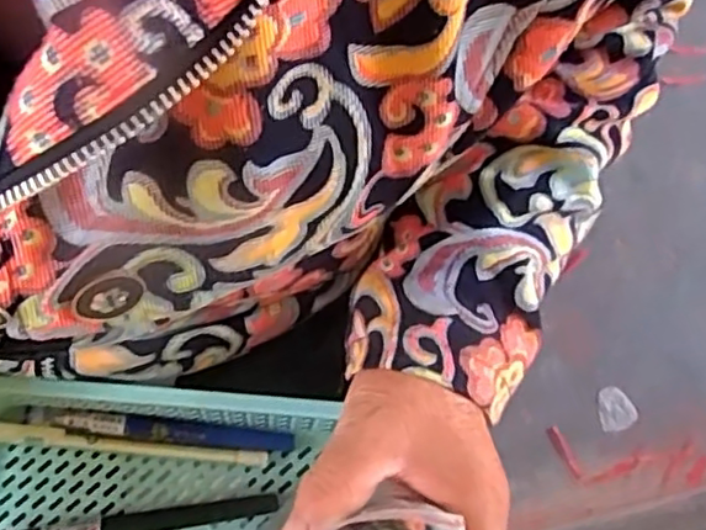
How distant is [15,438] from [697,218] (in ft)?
2.63

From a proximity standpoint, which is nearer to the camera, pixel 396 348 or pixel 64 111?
pixel 64 111

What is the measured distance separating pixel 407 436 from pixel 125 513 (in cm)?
18.4

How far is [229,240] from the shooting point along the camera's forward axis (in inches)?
9.39

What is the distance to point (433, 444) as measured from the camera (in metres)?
0.29

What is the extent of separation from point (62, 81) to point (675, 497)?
0.88 meters

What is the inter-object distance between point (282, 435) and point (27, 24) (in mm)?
267

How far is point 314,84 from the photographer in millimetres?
208

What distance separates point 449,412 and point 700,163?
2.440 feet

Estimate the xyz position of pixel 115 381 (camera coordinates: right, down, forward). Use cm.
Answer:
(-11.7, 5.6, 35.1)

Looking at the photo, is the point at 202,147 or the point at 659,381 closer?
the point at 202,147

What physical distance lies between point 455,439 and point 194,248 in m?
0.13

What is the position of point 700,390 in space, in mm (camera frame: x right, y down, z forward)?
(381, 135, 890)

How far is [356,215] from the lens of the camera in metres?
0.26

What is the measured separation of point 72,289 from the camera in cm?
22.2

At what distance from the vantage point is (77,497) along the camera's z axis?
38.4 centimetres

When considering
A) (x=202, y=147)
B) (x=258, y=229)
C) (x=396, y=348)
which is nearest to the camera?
(x=202, y=147)

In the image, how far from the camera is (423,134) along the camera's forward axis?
239 millimetres

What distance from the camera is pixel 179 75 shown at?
5.98 inches

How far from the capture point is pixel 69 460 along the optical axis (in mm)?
386

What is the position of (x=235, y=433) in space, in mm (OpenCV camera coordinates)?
(-64, 88, 392)

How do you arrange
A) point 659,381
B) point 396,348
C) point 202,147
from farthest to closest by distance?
point 659,381 > point 396,348 > point 202,147
